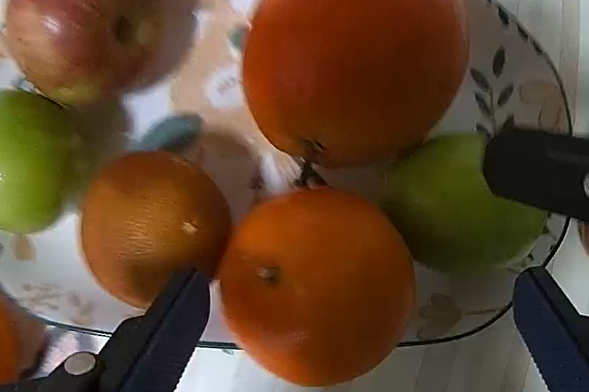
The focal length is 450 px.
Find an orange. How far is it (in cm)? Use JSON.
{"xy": [317, 286], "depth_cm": 11.5}
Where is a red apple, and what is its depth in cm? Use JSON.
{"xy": [82, 20], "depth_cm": 11.9}
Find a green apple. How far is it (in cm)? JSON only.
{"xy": [455, 227], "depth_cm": 13.8}
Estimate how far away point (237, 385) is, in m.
0.167
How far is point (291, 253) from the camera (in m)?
0.117
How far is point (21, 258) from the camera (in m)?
0.143
